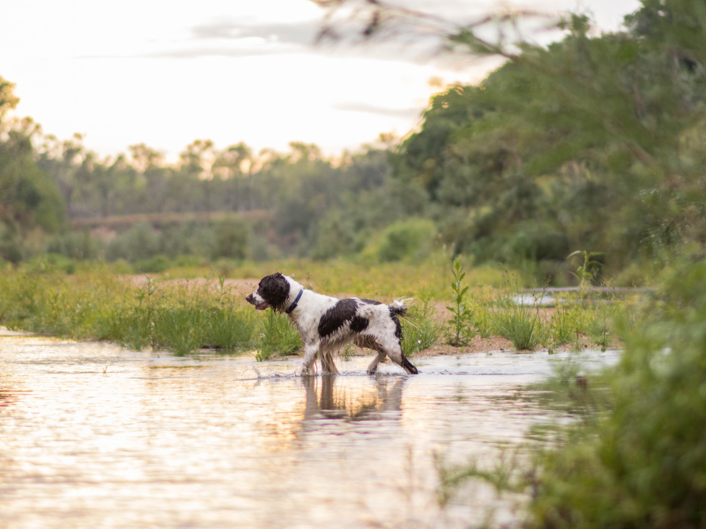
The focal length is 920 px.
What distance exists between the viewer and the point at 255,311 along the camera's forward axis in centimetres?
1833

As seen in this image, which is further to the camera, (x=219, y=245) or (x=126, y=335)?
(x=219, y=245)

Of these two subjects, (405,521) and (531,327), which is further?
(531,327)

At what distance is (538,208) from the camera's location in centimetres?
4241

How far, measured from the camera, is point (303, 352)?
51.5 feet

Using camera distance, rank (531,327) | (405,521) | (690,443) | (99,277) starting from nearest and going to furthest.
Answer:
(690,443), (405,521), (531,327), (99,277)

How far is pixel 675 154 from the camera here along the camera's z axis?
459 cm

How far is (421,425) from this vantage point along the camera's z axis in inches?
322

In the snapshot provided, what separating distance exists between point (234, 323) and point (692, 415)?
13135mm

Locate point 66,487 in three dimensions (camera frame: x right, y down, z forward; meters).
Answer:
(-1.84, 1.44, 5.95)

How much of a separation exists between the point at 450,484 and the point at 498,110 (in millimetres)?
2175

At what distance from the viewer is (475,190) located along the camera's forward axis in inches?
1818

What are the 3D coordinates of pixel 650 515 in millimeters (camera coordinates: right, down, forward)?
(1281, 1084, 3985)

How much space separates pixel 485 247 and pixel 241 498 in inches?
1516

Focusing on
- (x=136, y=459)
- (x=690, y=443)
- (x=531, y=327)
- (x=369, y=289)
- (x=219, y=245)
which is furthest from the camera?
(x=219, y=245)

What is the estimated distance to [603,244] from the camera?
22.1 ft

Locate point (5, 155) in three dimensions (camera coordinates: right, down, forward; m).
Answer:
(-25.88, -8.10, 68.93)

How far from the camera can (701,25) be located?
4.80 m

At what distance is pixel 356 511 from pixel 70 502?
1738 millimetres

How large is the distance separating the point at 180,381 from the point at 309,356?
1753 mm

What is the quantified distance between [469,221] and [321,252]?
3210 cm

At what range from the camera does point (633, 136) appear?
4.65 metres

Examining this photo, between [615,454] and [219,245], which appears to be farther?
[219,245]
